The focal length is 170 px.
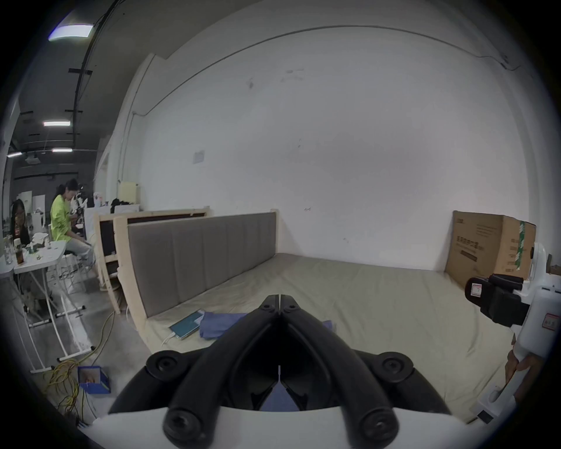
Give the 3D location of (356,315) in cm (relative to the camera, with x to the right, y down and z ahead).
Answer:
(30.4, 36.1, 56.0)

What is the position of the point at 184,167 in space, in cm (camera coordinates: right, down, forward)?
(-129.2, -78.4, 190.3)

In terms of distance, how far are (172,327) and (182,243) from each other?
1.060 ft

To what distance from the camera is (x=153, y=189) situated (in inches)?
91.58

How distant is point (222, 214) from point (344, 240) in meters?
1.226

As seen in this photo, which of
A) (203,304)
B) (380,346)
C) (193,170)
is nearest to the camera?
(380,346)

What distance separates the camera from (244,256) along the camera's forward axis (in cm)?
98.7

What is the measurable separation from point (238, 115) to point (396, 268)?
6.822 ft

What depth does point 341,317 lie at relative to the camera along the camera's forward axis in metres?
0.559

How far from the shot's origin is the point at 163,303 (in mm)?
488

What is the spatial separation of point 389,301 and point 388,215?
0.701 metres

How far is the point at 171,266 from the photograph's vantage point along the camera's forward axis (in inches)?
20.97

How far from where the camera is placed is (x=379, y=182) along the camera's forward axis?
1090 mm

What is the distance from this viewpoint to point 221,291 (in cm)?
72.6

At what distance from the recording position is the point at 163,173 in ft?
7.030

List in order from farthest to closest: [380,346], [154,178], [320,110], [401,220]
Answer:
[154,178], [320,110], [401,220], [380,346]

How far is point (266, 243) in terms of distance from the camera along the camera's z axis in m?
1.236

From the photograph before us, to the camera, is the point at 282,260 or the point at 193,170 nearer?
the point at 282,260

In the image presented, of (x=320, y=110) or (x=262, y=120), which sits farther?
(x=262, y=120)

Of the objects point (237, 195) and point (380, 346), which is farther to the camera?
point (237, 195)

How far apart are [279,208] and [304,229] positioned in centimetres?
27.7

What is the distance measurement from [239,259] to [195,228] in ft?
1.211

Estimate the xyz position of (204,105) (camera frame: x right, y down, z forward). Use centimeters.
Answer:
(-103.4, -161.0, 170.4)
